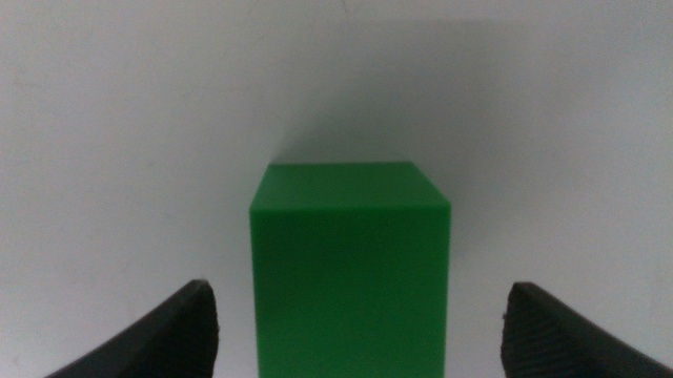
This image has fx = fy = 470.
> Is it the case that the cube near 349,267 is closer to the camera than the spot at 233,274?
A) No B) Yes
B)
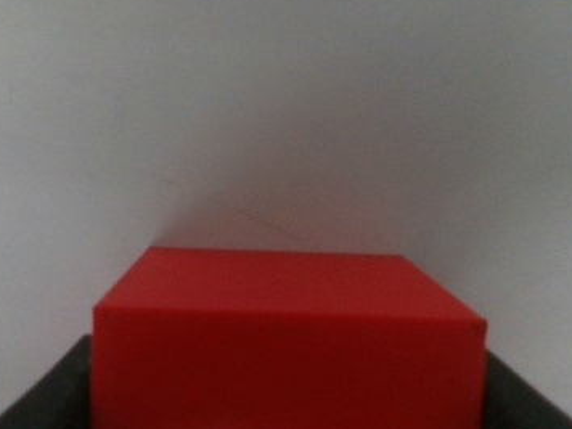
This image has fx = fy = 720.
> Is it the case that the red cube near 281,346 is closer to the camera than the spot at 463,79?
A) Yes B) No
A)
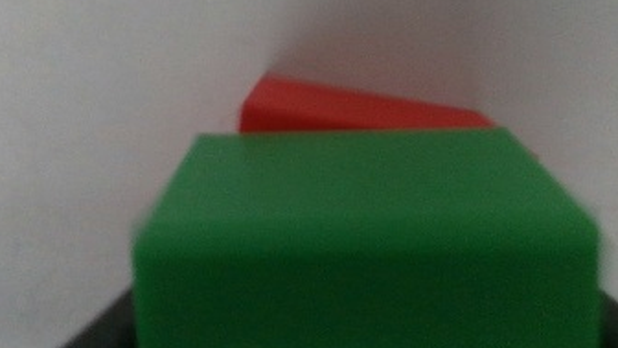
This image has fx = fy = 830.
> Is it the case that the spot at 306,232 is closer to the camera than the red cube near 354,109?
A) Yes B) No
A)
